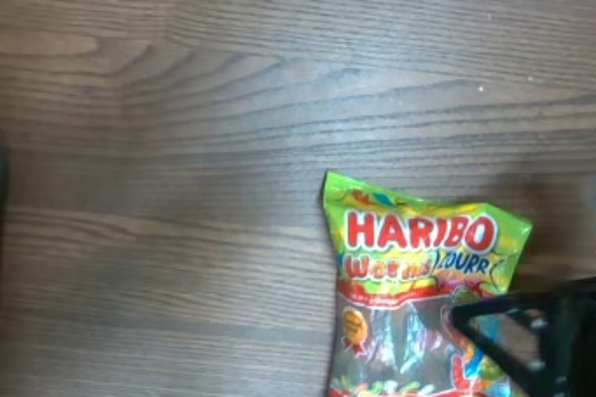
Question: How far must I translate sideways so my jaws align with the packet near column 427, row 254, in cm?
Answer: right by 11.2 cm

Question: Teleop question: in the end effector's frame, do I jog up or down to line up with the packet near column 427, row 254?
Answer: down

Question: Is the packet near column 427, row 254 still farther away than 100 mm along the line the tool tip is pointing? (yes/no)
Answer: yes

